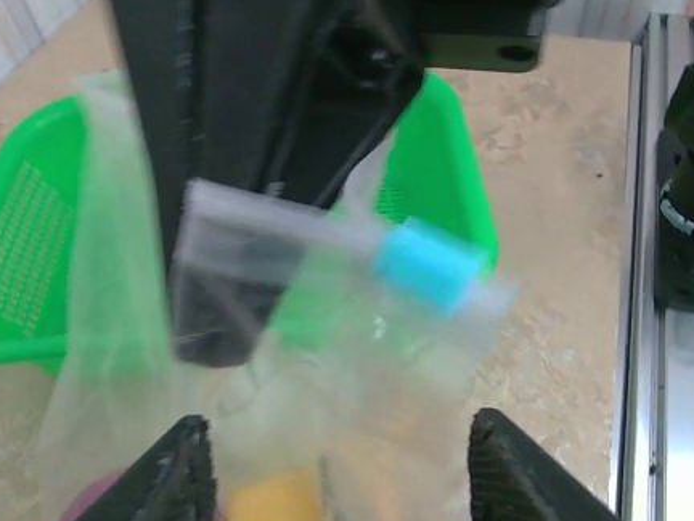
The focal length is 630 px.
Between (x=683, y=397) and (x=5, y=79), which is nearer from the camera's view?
(x=683, y=397)

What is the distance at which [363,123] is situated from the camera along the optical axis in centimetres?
13.7

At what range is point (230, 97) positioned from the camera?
9.8cm

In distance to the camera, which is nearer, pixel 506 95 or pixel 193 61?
pixel 193 61

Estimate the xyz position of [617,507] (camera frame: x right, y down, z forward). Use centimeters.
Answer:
(16.5, 15.0, 39.3)

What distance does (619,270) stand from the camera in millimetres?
497

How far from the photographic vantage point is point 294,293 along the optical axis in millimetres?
110

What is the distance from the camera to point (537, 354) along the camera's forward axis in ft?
1.50

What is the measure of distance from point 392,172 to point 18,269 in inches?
12.64

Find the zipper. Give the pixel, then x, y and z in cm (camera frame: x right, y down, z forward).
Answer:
(286,230), at (-1.0, -0.5, 10.1)

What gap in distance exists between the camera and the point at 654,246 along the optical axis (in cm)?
50.4

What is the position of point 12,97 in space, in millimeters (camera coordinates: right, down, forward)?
(-396, -192, 714)

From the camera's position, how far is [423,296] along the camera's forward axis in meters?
0.10

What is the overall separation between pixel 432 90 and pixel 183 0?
0.43 meters

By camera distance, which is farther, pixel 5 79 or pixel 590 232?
pixel 5 79

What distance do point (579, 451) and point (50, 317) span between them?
403mm

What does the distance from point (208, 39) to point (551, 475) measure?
79 millimetres

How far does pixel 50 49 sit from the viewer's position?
0.77m
